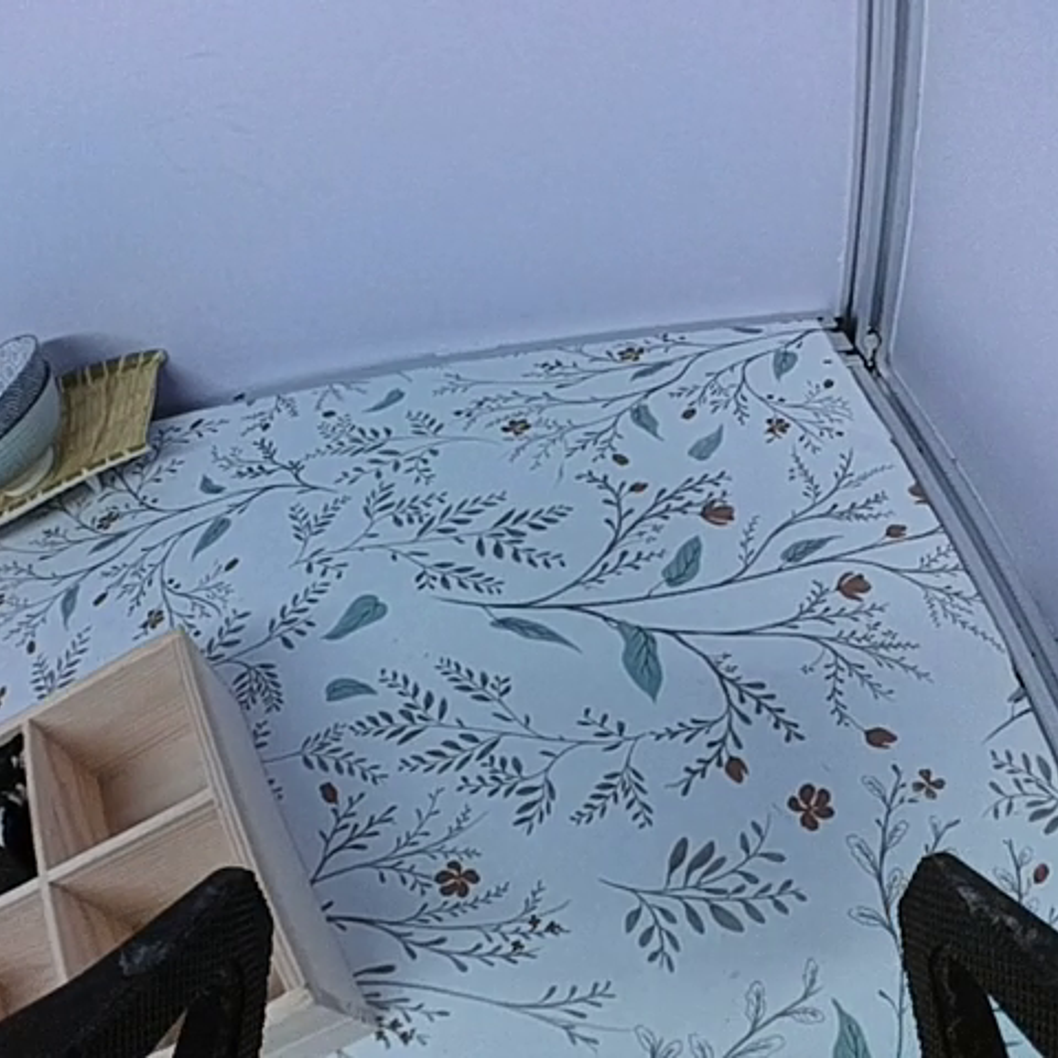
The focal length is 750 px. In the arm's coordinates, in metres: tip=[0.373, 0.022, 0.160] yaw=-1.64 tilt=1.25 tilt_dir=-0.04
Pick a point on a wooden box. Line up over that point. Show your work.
Wooden box: pixel (148, 794)
Spot straight below the gripper: (639, 1038)
Gap right in the picture: about -0.199 m
Gap up in the picture: about 0.087 m
Picture right, in the arm's axes = (cos(yaw), sin(yaw)) = (cos(-1.64), sin(-1.64)) = (-0.069, -0.998)
Picture up, in the arm's axes = (-sin(yaw), cos(yaw)) = (0.998, -0.069)
Move = gap right * picture right + gap up * picture up = -0.199 * (-0.069, -0.998) + 0.087 * (0.998, -0.069) = (0.101, 0.193) m
Goal = tip + move = (0.373, 0.022) + (0.101, 0.193) = (0.474, 0.215) m
Distance to move = sqrt(0.101^2 + 0.193^2) = 0.218 m
Already lined up (within 0.02 m)? 0.218 >= 0.02, so no
